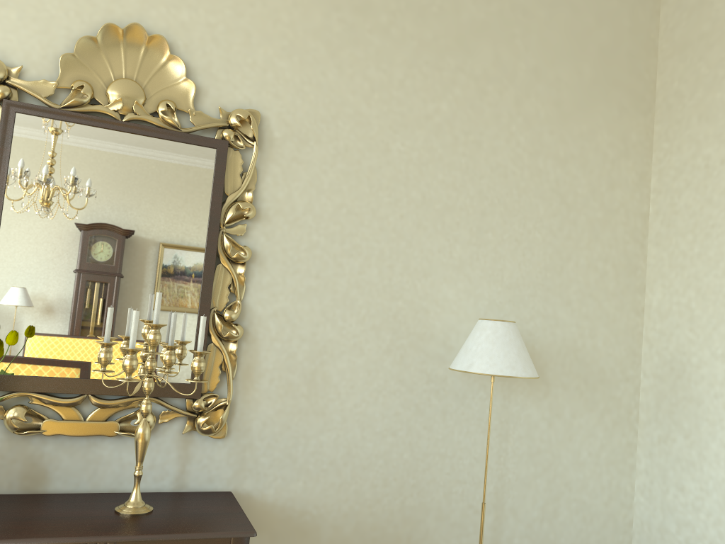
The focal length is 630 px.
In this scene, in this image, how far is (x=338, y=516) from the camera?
2731 mm

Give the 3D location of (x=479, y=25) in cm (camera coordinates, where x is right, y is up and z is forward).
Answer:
(58, 122, 311)

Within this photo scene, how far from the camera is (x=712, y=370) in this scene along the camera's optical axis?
2992 mm

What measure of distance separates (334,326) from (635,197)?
1.86 metres

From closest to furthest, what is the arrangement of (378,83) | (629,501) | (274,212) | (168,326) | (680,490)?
1. (168,326)
2. (274,212)
3. (378,83)
4. (680,490)
5. (629,501)

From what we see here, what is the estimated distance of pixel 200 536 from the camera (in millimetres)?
2003

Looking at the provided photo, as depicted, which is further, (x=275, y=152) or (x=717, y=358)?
(x=717, y=358)

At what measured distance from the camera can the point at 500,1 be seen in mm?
3159

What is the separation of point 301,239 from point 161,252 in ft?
1.93

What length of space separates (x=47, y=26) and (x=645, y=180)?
2989mm

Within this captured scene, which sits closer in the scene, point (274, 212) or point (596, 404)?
point (274, 212)

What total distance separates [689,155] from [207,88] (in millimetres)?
2432

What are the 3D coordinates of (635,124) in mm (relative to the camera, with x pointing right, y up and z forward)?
(1500, 811, 3451)

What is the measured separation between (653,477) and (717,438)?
1.47 ft

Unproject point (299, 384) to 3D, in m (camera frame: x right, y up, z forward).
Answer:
(-0.27, -0.48, 2.69)

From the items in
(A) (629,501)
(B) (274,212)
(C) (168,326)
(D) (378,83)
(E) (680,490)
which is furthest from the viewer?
(A) (629,501)

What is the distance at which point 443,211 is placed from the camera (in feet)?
9.80

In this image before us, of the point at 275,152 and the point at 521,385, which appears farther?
the point at 521,385

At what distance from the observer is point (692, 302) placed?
3.14 meters

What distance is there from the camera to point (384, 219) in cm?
287

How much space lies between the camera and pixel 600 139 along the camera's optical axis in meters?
3.36

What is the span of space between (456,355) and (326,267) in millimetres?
768

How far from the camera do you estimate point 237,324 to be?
2564 millimetres
